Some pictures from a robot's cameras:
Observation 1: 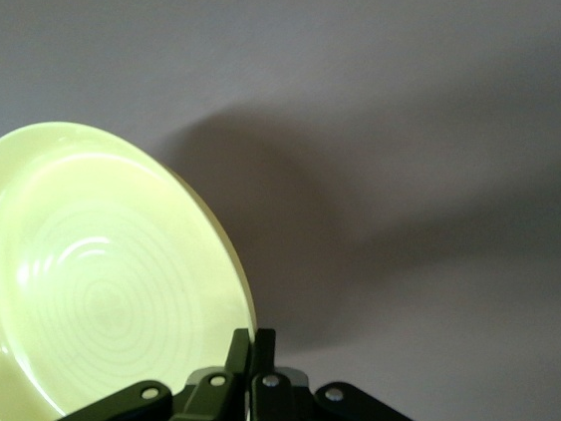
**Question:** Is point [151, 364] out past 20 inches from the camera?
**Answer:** No.

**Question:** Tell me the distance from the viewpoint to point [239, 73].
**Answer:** 9.8 inches.

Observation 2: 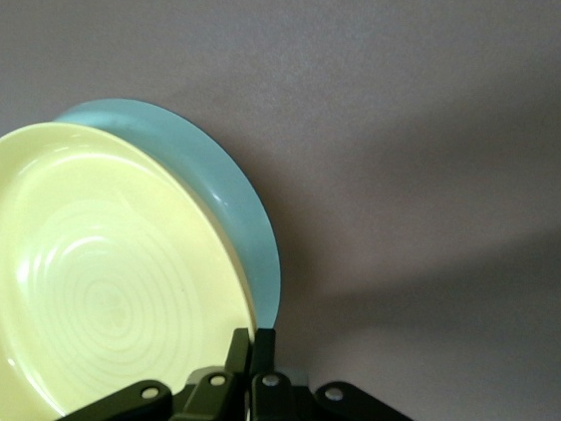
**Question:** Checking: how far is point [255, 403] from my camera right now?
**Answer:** 4.1 inches.

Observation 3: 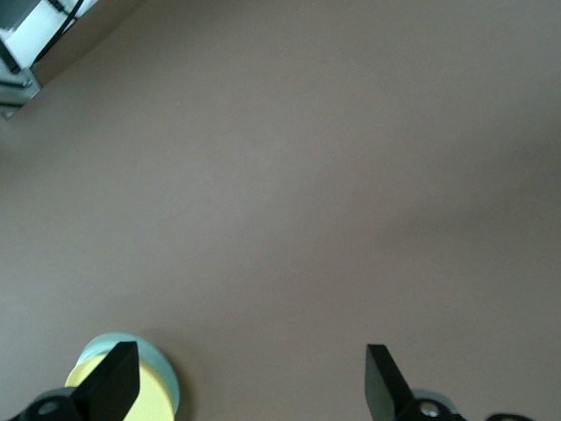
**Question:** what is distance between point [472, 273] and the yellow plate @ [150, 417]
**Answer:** 19.5 inches.

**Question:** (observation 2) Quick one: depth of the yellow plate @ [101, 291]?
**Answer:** 7.7 inches.

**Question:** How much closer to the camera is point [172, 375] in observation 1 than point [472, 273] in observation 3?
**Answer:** 11.0 inches.

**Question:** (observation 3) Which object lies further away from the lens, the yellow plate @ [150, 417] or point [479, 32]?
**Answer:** The yellow plate @ [150, 417].

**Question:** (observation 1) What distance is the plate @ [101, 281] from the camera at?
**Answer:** 7.7 inches.

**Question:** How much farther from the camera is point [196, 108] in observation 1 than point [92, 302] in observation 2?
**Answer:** 2.6 inches.

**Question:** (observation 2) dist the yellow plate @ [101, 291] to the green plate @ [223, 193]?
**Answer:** 3.2 inches.

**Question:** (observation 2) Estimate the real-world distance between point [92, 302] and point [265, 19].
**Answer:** 6.4 inches.

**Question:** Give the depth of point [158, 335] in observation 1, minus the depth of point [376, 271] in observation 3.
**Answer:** -12.0 inches.

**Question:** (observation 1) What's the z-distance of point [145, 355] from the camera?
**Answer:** 7.7 inches.

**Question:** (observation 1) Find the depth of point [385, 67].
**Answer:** 8.9 inches.

